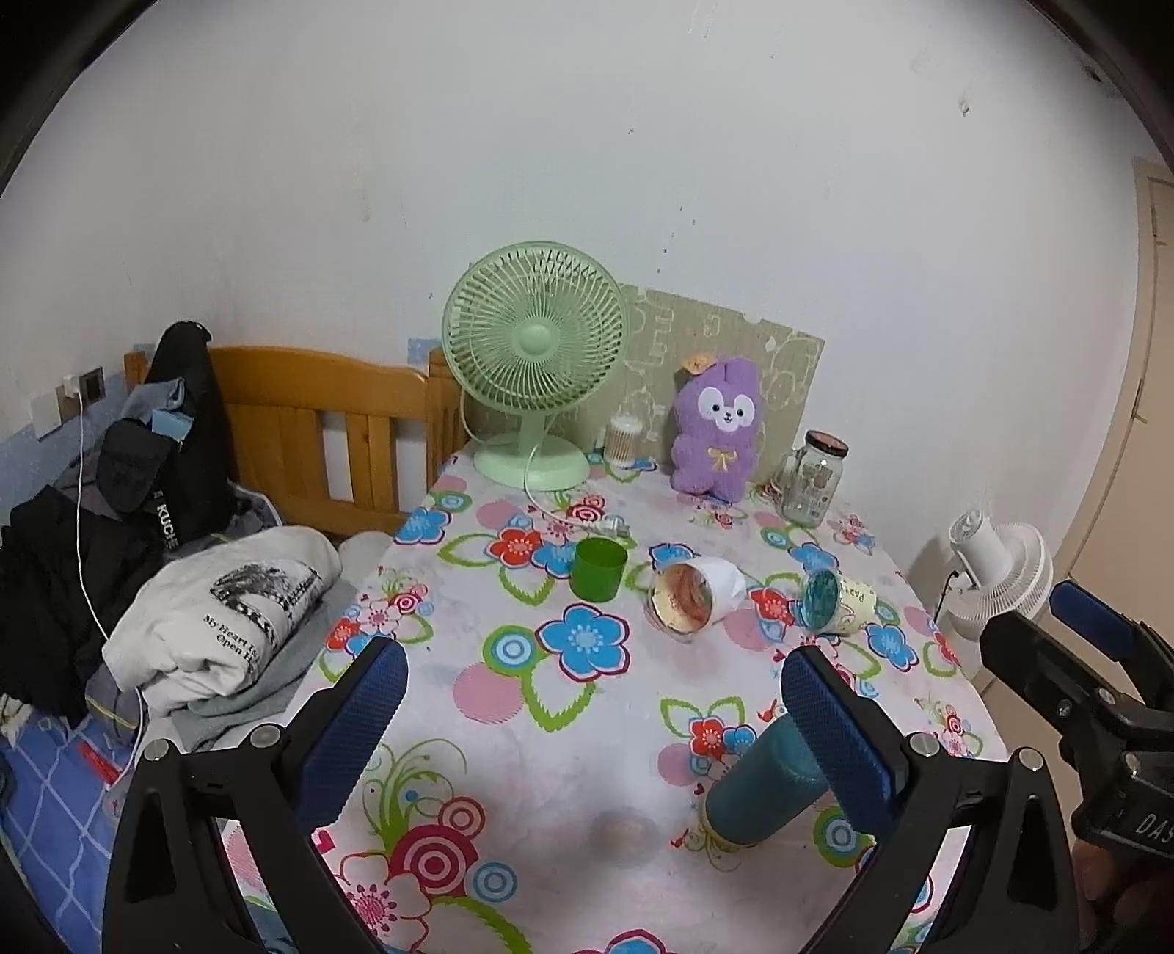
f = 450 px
Would a coin placed midway between the green cup at (599, 569) and the cream cup at (836, 601) be on the right of the cream cup at (836, 601) in the photo?
Options: no | yes
Answer: no
Suppose you skip the swab jar except when it is nearer the camera than the green cup at (599, 569). Do you skip the swab jar?
Options: no | yes
Answer: yes
In OpenGL-style texture coordinates with v = 0 at the bottom of the image, which has the greater v, the green desk fan or the green cup at (599, 569)?
Options: the green cup | the green desk fan
Answer: the green desk fan
If you packed items into a bag while scanning the picture left to right, would the cream cup at (836, 601) go in after the swab jar?
Options: no | yes
Answer: yes
Would a sticker reading 'bigger of the pair' be misplaced if it went on the green cup at (599, 569) rather than the purple plush toy?
Options: no | yes
Answer: yes
